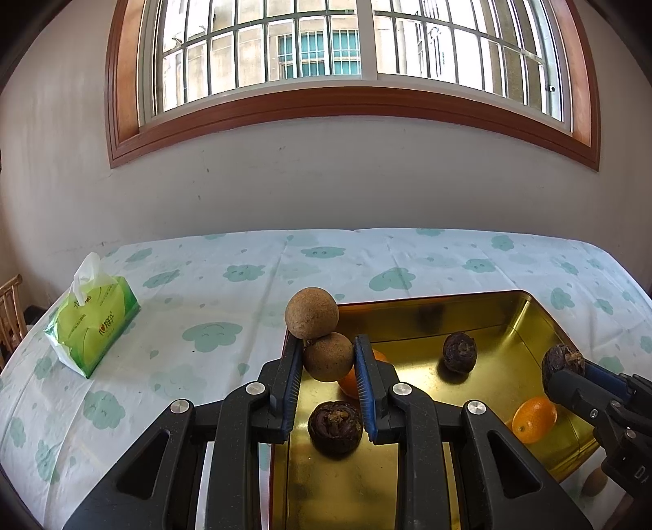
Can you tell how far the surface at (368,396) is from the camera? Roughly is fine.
I'd estimate 0.08 m.

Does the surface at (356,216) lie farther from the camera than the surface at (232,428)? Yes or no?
yes

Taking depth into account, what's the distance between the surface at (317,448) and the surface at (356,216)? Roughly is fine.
About 0.51 m apart.

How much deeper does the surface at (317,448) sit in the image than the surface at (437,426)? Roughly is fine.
By about 0.08 m.

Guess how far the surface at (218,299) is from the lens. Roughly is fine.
It's about 0.30 m away.

